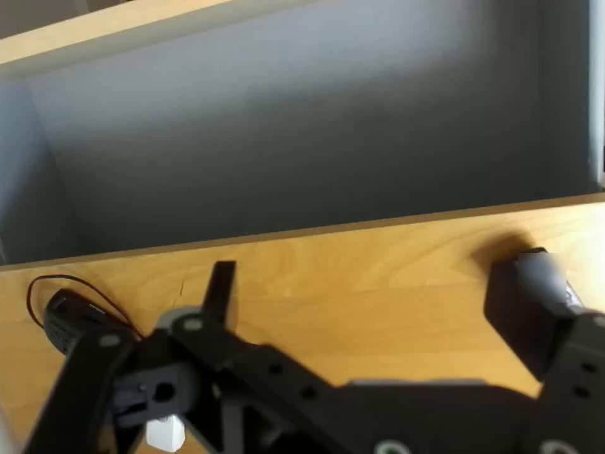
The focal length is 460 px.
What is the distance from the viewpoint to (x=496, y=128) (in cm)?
64.4

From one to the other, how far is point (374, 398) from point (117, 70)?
2.409 ft

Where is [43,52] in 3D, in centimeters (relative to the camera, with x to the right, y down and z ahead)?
(-27.2, -18.3, 46.9)

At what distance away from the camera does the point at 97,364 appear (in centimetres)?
9.6

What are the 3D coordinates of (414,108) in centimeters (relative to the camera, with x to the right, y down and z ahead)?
(15.4, -16.4, 65.1)

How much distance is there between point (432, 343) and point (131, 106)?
22.10 inches

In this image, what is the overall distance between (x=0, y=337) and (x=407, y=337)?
51.8 cm

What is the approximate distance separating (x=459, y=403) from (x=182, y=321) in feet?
0.21

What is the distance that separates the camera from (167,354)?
0.11 m

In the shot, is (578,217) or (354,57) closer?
(578,217)

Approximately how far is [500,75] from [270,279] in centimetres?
40.8

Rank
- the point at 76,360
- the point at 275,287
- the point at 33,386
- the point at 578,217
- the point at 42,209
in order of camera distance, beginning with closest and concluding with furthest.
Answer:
the point at 76,360
the point at 578,217
the point at 275,287
the point at 33,386
the point at 42,209

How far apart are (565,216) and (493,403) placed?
37.0cm

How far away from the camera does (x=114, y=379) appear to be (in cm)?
9.2

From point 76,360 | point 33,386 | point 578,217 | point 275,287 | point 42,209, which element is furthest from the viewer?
point 42,209

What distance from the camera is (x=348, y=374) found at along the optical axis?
0.51 metres

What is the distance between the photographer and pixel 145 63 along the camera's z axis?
2.259ft

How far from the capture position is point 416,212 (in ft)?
2.29

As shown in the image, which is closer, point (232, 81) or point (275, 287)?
point (275, 287)

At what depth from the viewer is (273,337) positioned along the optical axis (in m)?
0.51

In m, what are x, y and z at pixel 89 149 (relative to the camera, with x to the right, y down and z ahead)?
(-0.358, -0.131, 0.757)

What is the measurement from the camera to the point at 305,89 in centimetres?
66.5
